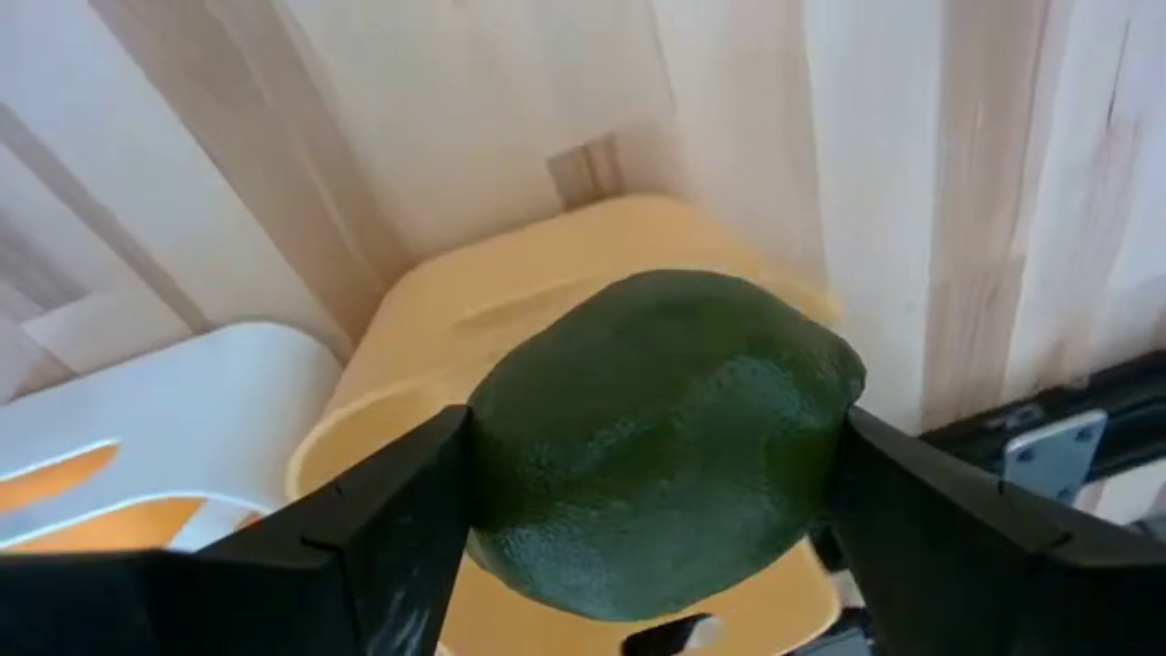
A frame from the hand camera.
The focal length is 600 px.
Ignore everything else; how wide is the green oblong fruit in cm? Use a full sentence.
Answer:
Side to side, the width of the green oblong fruit is about 6.0 centimeters.
Depth of the green oblong fruit from the viewer in cm? Use a full sentence.
Answer:
The distance between the lens and the green oblong fruit is 8.8 centimeters.
